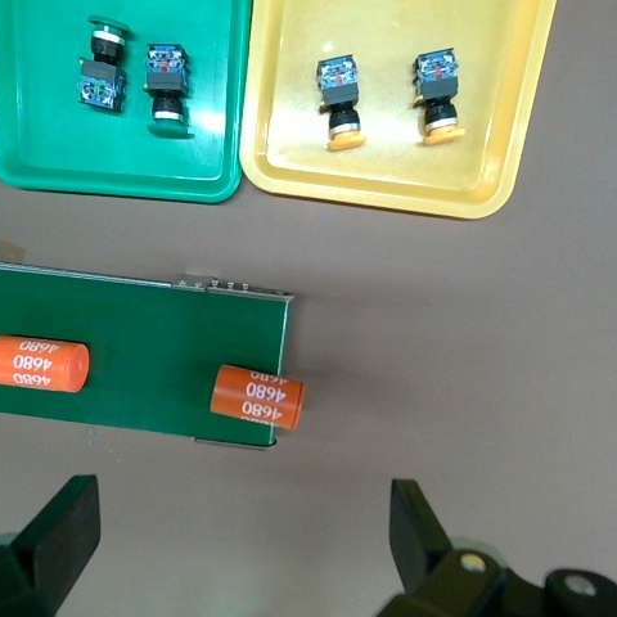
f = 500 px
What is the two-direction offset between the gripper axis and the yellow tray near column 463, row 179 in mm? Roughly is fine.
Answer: 197 millimetres right, then 152 millimetres up
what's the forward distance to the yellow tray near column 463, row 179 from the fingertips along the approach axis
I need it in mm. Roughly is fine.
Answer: 354 millimetres
